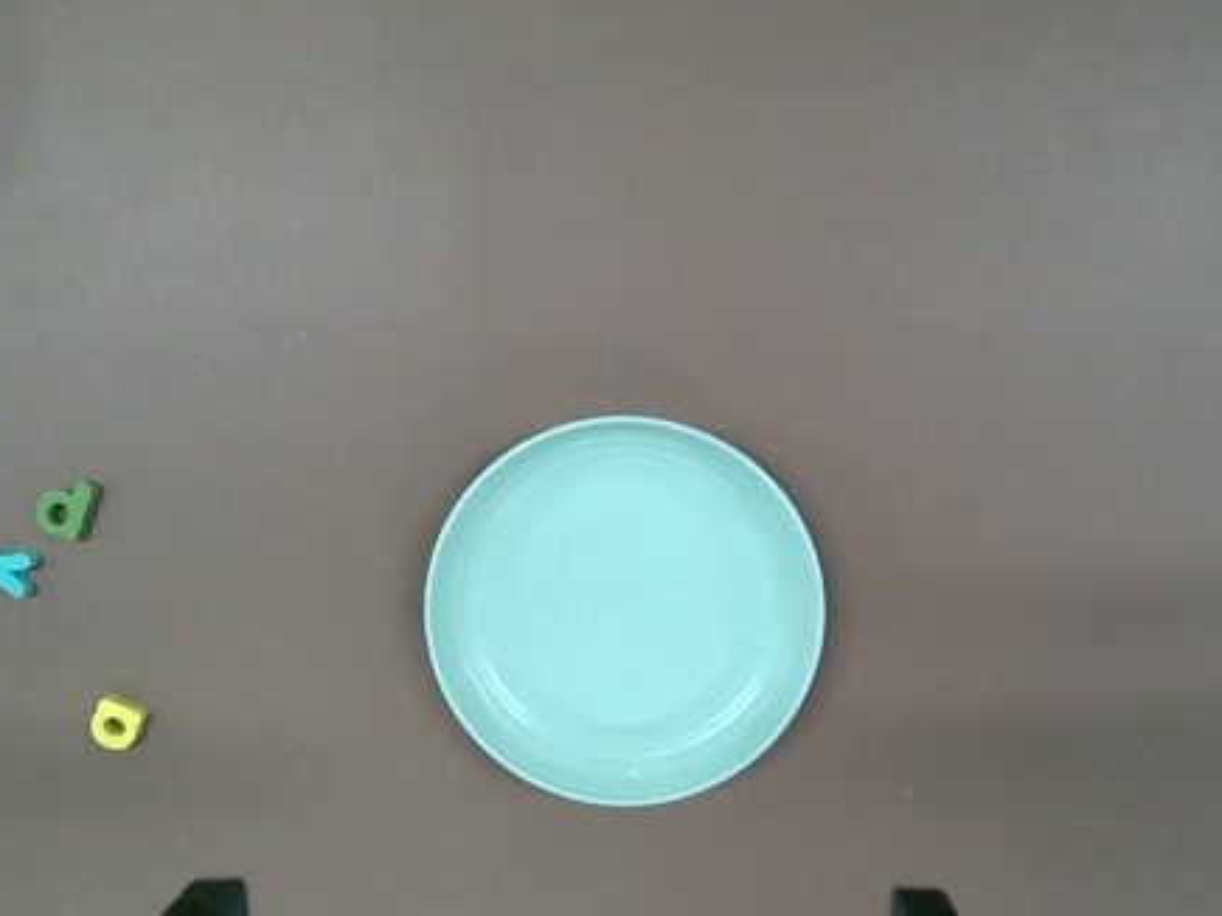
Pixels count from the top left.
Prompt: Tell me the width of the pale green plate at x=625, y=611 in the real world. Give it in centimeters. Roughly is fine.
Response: about 20 centimeters

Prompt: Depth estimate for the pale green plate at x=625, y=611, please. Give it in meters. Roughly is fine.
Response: about 0.56 meters

